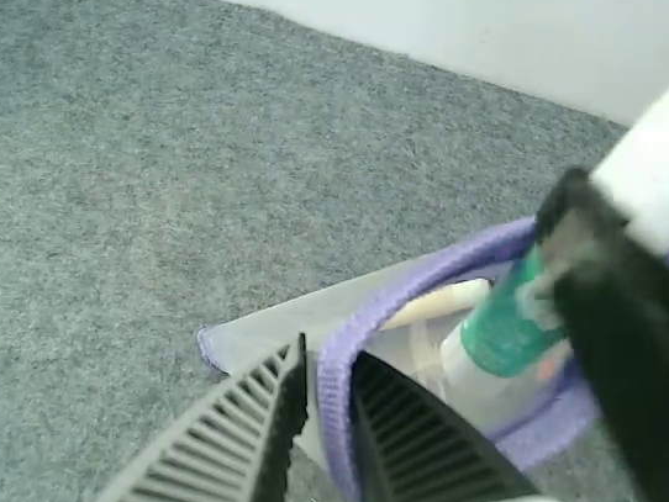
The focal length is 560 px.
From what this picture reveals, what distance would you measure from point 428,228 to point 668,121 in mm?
256

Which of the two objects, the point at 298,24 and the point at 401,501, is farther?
the point at 298,24

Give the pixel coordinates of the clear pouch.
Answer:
[270, 328]

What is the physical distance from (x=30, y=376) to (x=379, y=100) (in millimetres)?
283

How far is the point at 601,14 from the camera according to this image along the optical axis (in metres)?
0.38

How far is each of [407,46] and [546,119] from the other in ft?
0.40

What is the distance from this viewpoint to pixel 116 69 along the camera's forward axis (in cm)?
38.0

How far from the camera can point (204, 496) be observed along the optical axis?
87 millimetres

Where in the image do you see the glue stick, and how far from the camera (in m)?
(511,316), 0.146 m

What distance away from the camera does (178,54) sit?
1.295 feet

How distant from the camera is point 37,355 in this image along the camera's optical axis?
28.8 cm

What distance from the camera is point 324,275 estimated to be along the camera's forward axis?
33.7cm

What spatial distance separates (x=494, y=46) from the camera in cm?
41.3

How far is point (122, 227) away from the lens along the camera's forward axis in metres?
0.33

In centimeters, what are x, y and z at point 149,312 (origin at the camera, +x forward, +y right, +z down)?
(30.8, -10.0, 3.4)

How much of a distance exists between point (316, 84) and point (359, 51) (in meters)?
0.05

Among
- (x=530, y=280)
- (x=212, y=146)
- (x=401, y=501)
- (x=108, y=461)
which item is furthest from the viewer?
(x=212, y=146)

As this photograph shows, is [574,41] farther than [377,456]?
Yes

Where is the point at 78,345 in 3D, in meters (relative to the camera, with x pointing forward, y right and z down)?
(0.293, -0.132, 0.049)
